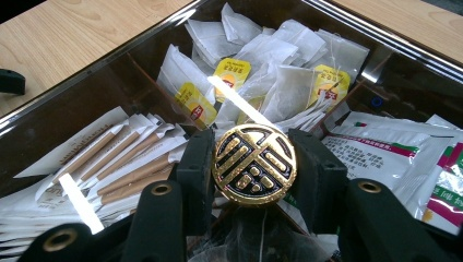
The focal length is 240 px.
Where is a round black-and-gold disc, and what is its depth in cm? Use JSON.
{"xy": [254, 171], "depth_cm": 8.7}
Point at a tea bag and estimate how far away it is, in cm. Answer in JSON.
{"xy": [241, 28], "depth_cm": 18.6}
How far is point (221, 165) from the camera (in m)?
0.09
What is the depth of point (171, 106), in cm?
15.7
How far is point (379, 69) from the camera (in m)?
0.16
